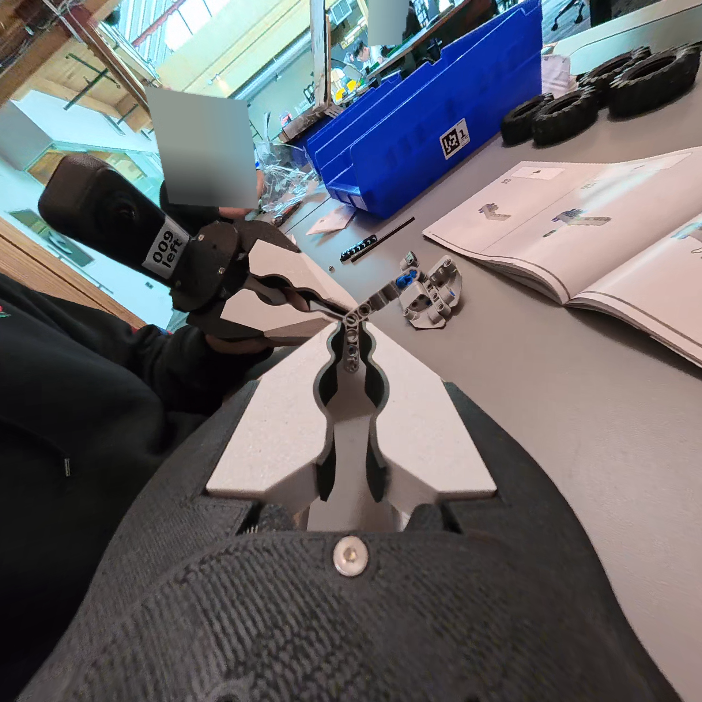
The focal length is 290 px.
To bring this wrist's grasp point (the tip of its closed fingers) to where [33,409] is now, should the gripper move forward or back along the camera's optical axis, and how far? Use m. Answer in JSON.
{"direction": "forward", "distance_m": 0.075}

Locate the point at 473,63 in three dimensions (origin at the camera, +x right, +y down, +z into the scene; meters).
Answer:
(0.145, -0.340, 0.348)

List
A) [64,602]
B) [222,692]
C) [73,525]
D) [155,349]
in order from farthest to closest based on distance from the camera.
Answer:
1. [155,349]
2. [73,525]
3. [64,602]
4. [222,692]

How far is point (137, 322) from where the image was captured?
0.74m

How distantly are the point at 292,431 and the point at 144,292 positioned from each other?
17.246 feet

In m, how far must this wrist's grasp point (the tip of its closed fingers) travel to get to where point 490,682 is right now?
0.13

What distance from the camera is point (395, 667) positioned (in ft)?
0.13

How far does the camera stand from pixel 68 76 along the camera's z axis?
4294 millimetres

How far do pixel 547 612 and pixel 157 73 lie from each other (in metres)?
7.30

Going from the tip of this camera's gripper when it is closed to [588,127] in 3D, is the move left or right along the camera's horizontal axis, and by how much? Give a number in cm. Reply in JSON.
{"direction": "right", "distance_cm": 23.6}

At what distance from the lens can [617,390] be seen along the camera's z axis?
135mm

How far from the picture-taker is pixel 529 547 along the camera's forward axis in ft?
0.18

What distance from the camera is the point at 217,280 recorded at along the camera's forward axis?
21.0 centimetres

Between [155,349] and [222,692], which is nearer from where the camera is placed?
[222,692]

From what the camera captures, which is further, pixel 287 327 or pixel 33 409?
pixel 33 409

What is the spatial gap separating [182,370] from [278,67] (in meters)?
6.53

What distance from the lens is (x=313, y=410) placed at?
83 mm

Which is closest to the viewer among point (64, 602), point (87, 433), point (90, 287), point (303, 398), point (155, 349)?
point (303, 398)

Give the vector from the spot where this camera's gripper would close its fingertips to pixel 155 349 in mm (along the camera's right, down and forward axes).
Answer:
(-241, 13, 211)

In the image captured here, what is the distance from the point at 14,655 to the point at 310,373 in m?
0.23

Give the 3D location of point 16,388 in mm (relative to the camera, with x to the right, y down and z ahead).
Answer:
(-256, 29, 225)

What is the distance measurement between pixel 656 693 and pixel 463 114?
497mm

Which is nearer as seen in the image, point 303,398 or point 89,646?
point 89,646

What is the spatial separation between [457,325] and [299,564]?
196 millimetres

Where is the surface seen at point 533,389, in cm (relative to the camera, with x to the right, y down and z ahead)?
(9.7, 2.0, 15.6)

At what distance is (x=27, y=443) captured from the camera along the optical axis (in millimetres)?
215

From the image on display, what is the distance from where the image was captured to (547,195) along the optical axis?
0.25 metres
